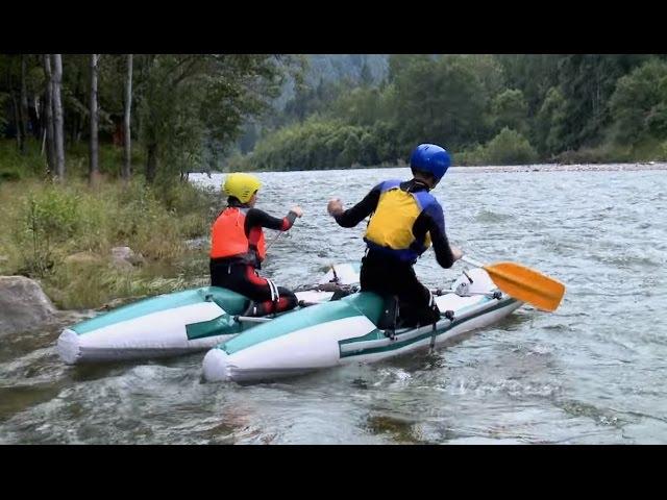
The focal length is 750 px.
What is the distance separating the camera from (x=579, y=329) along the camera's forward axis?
756cm

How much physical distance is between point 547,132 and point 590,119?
5879 mm

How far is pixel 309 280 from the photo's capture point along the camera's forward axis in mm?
10281

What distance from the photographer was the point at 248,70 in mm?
23188

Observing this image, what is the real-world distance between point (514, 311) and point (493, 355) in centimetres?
180

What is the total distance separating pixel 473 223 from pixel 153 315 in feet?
41.0

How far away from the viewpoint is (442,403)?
5066 millimetres

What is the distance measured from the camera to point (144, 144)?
21016mm

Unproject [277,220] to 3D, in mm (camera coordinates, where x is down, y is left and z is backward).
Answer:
(-261, 490, -6598)

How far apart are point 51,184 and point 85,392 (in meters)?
8.78

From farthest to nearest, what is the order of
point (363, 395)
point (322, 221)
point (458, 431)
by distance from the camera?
point (322, 221) → point (363, 395) → point (458, 431)

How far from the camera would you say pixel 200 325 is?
6.28 metres

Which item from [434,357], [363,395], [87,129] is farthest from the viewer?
[87,129]

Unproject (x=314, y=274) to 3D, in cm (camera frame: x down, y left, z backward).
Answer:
(35, 28, -1084)

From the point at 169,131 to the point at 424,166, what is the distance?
15.6 meters

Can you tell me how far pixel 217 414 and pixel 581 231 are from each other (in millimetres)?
11946

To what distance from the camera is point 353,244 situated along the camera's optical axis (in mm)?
14594

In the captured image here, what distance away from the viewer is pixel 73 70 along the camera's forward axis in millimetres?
23828

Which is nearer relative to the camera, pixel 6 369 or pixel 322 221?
pixel 6 369

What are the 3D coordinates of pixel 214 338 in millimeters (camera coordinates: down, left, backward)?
(746, 1011, -6355)

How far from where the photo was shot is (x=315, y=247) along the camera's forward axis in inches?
555

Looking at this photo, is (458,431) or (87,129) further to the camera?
(87,129)

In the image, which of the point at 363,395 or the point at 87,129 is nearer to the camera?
the point at 363,395
